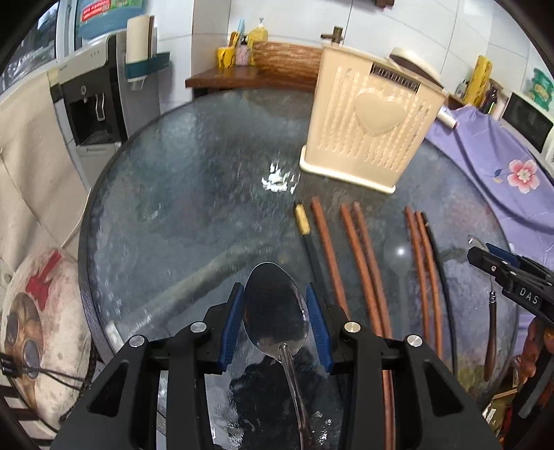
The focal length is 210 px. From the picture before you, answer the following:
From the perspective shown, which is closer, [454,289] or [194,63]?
[454,289]

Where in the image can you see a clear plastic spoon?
(398, 253)

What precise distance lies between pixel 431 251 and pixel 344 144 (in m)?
0.161

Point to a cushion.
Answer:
[38,322]

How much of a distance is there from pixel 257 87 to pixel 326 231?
0.645m

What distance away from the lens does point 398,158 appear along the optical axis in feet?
0.692

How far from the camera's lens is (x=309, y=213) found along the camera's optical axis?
21.1 centimetres

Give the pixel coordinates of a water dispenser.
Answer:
(94,107)

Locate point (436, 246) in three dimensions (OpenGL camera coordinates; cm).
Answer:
(18.8, -1.6, -19.8)

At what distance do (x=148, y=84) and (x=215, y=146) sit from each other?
0.677 meters

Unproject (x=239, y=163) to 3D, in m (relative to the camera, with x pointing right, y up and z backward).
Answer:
(-0.046, 0.085, -0.249)

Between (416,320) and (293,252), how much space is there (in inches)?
5.12

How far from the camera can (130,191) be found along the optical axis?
0.201 meters

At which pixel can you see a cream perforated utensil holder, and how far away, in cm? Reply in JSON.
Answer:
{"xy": [374, 121], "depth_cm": 18.4}

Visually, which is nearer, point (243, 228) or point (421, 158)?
point (243, 228)

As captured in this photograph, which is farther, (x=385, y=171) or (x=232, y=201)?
(x=385, y=171)

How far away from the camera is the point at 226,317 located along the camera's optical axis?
84 mm

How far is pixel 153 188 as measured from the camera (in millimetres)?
208

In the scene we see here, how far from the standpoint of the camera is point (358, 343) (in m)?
0.064

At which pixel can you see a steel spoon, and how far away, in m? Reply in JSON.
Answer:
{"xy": [274, 315], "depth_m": 0.109}

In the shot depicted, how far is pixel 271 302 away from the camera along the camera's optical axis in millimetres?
111

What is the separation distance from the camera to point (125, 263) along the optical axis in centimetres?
14.9
